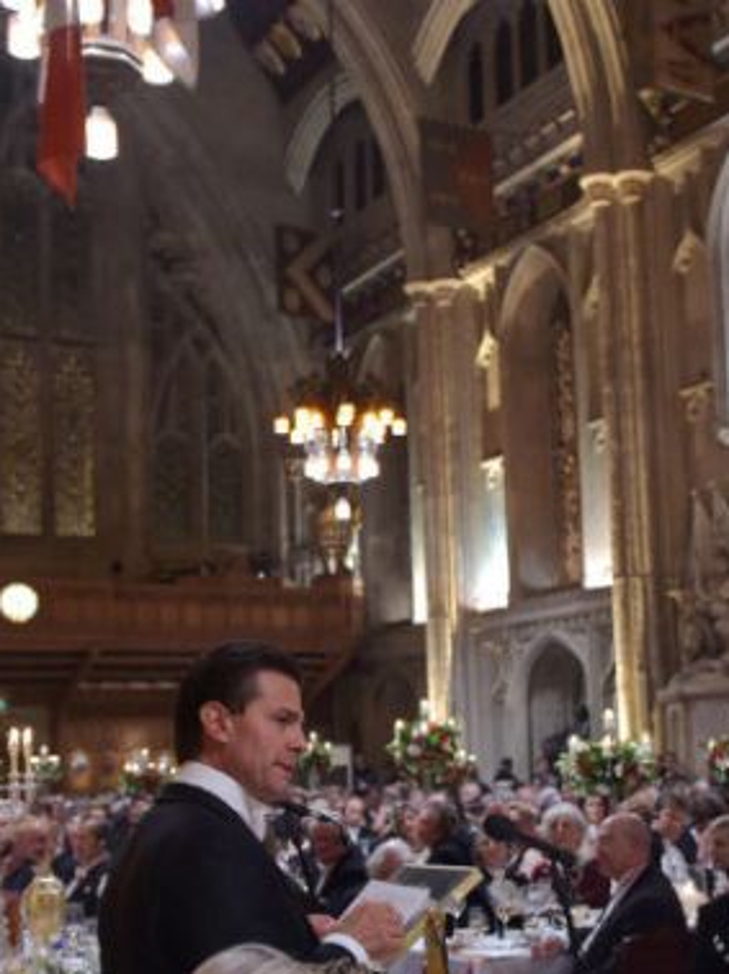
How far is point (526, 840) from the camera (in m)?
3.065
